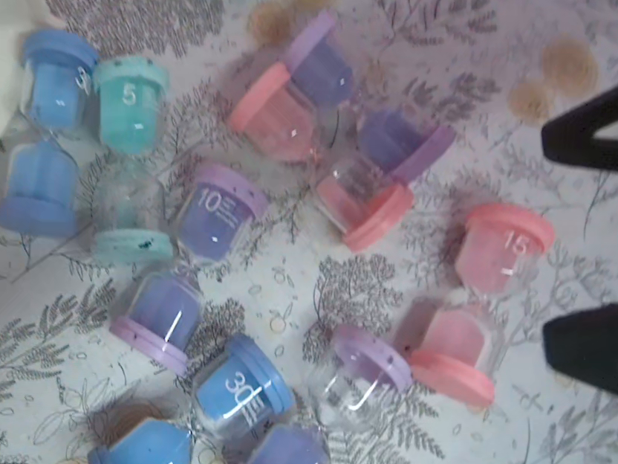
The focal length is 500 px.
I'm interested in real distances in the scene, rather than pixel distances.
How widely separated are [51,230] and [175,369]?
3.77 inches

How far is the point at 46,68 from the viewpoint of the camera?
24.0 centimetres

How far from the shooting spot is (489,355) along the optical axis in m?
0.321

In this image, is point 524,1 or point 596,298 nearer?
point 596,298

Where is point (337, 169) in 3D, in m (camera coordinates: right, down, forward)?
(0.013, -0.034, 0.308)

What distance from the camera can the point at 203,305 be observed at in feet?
0.907

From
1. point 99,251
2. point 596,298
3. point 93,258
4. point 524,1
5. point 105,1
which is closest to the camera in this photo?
point 99,251

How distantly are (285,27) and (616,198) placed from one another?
9.10 inches

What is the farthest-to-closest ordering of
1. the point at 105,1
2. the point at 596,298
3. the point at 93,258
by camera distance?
1. the point at 596,298
2. the point at 105,1
3. the point at 93,258

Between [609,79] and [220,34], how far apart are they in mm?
260

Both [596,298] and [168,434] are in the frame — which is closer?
[168,434]

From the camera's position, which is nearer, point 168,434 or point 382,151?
point 168,434

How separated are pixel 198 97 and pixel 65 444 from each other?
202mm

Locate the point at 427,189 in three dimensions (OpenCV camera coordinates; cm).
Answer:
(6.6, -2.4, 34.2)

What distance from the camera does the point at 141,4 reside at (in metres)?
0.297

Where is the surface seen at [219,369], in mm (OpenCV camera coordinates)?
(-46, 65, 251)

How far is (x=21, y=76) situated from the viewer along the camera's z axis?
253 millimetres

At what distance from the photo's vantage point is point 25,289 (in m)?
0.244

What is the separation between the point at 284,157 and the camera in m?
0.295

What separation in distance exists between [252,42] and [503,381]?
0.240 m

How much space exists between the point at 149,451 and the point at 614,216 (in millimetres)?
318

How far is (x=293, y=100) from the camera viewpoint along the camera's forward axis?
0.939ft

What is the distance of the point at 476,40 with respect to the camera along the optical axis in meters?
0.374
